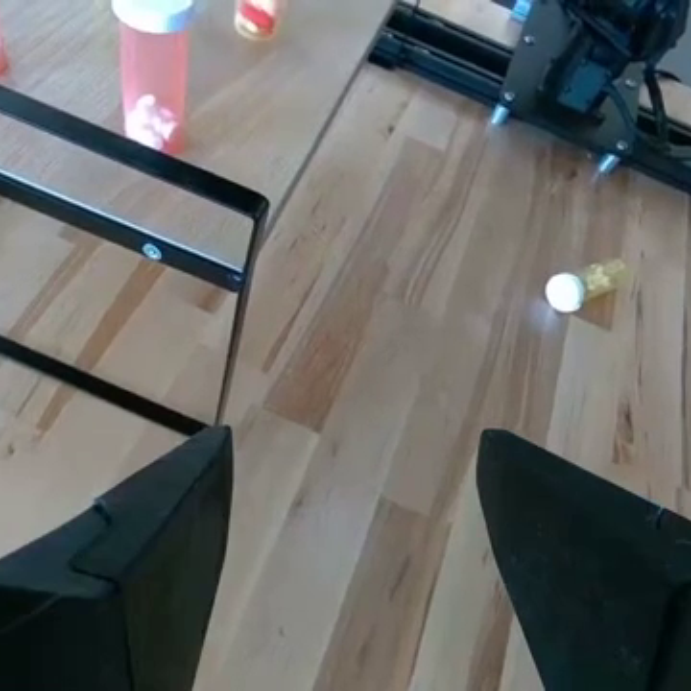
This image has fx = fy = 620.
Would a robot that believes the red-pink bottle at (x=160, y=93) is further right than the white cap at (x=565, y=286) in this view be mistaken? Yes
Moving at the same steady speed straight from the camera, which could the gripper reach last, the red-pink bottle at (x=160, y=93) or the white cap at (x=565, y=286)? The white cap
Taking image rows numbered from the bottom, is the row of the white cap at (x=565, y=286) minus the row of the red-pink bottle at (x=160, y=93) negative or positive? Negative
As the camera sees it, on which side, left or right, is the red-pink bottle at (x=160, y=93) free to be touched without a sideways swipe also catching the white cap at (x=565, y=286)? Left
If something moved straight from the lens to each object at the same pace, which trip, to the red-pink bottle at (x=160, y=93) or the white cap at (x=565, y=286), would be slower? The white cap
